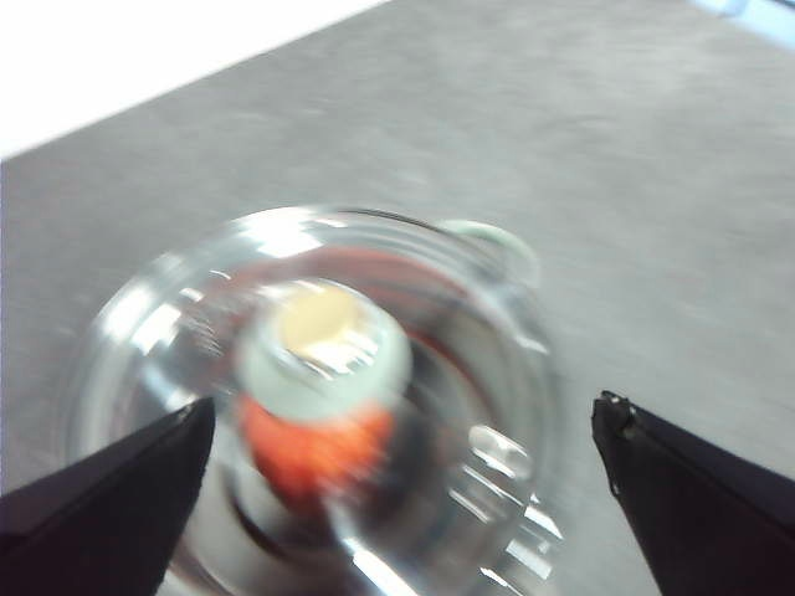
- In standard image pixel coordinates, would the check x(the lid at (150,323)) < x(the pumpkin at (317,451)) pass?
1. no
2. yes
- 2. yes
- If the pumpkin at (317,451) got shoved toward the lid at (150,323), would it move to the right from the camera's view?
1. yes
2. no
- 2. no
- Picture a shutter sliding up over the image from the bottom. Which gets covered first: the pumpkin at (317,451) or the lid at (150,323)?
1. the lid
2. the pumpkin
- 2. the pumpkin
